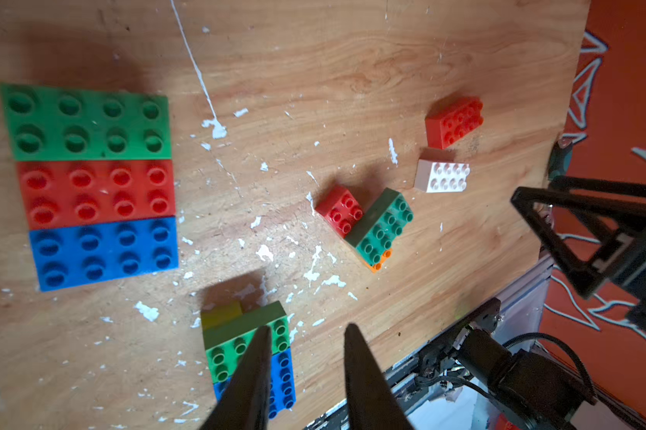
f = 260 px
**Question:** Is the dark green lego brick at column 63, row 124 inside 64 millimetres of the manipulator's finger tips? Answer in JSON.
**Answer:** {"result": false}

